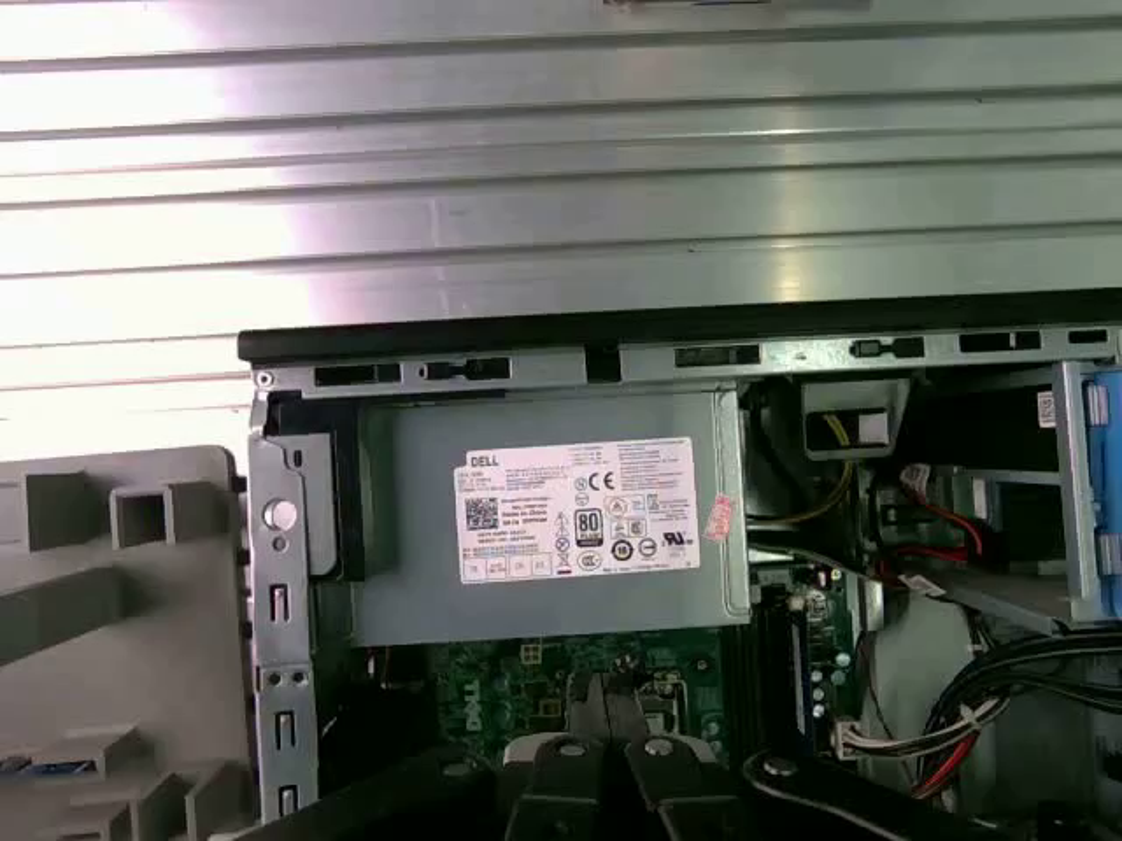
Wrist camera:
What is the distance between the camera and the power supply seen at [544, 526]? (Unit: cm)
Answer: The power supply seen at [544, 526] sits about 22.4 centimetres away.
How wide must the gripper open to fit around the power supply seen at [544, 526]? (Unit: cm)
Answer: I'd estimate 7.7 centimetres.
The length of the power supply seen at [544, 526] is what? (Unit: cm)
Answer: I'd guess 11.5 centimetres.
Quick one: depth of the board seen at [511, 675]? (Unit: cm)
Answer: 36.2 centimetres, roughly.
